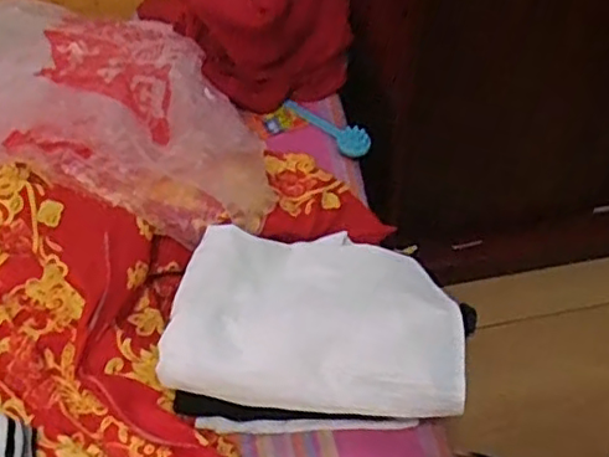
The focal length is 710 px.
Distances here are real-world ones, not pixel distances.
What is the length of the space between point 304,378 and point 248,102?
1.916 ft

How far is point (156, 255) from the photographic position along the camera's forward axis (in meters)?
1.024

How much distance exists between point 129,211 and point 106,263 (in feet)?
0.273

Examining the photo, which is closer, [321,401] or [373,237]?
[321,401]

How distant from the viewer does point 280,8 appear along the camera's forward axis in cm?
103.5

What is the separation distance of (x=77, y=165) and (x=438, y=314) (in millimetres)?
511

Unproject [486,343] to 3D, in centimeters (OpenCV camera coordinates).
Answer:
(38.9, 24.5, 151.5)

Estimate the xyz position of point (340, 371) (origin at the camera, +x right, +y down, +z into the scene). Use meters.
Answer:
(0.043, 0.172, 0.853)

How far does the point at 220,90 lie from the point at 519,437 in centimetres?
89.9

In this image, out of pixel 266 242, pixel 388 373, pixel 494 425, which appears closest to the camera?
pixel 388 373

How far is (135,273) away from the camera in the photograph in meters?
0.965

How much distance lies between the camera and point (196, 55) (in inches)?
38.83

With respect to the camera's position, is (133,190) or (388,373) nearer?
(388,373)

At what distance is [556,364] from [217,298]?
0.889m

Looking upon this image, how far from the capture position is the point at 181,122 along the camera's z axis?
979 millimetres

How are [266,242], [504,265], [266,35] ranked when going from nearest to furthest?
[266,242] < [266,35] < [504,265]

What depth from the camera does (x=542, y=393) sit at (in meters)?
1.446

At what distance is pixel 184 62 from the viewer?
969mm

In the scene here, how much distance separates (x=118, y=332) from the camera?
0.939 m

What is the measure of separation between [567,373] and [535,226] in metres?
0.313

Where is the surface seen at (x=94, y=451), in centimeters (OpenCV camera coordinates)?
(-25.2, 26.8, 85.5)

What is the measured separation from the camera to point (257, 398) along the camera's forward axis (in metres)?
0.850

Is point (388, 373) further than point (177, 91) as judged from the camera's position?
No
